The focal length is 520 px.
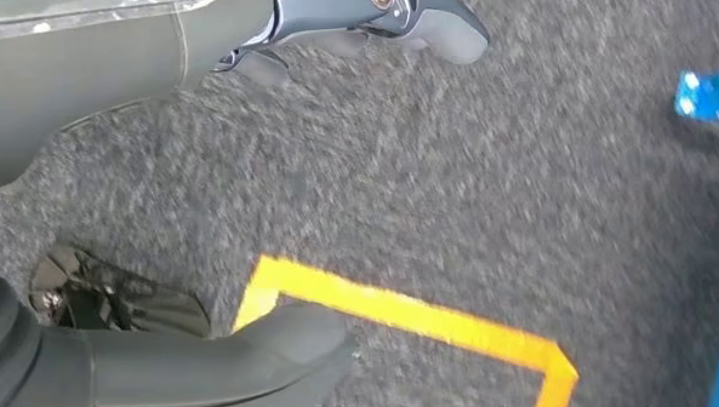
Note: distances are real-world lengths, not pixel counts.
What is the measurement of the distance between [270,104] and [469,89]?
0.243 meters

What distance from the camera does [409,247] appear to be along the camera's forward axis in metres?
0.649

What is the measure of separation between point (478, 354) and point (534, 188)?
0.224 metres

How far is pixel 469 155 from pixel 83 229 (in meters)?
0.472

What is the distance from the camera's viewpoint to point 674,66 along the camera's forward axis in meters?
0.678

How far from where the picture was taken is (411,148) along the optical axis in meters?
0.636

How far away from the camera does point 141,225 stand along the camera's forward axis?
0.619 m

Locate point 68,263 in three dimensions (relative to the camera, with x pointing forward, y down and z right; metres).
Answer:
(0.596, 0.068, -0.333)

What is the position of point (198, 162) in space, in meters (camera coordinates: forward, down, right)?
(0.617, -0.049, -0.191)

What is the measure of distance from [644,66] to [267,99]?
0.488m

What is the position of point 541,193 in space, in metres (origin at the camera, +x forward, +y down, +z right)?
(0.667, -0.014, 0.232)

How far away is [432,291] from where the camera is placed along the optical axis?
2.167 feet

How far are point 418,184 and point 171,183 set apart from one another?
0.297 m

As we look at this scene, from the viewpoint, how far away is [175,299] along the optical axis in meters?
0.618

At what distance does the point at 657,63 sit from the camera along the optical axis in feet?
2.211

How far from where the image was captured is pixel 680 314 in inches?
28.61

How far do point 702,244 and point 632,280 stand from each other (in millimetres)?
118

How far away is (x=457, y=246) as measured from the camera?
2.158 ft
